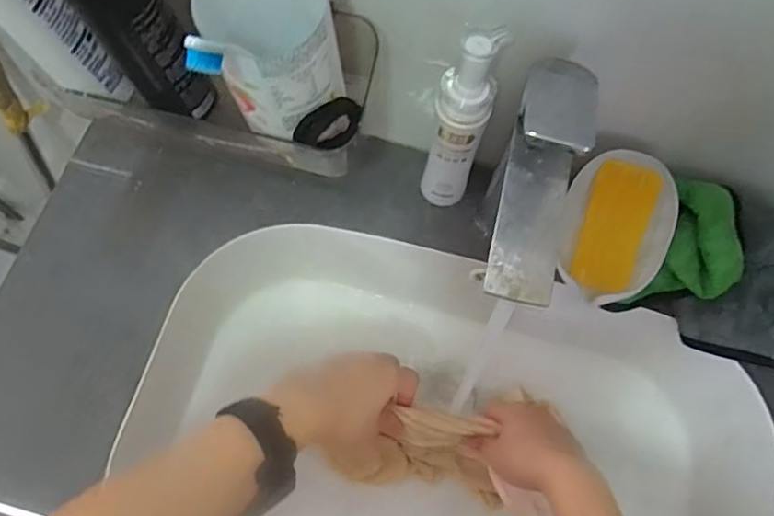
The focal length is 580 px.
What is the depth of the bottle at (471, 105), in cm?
45.0
